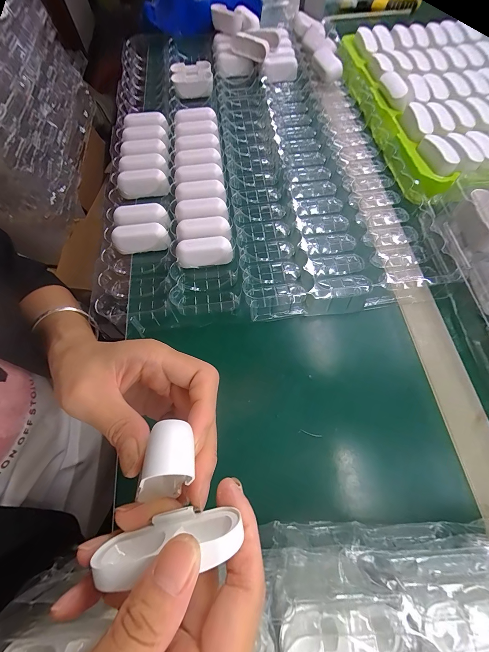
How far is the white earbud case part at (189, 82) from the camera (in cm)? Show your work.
Endpoints: (171, 80), (213, 80)
Actual size: about 7.0 cm
Size in the image = 213 - 171 = 42 px
Focal length: about 260 px
Distance = focal length * actual size / size in the image = 260 * 7.0 / 42 = 43.3 cm
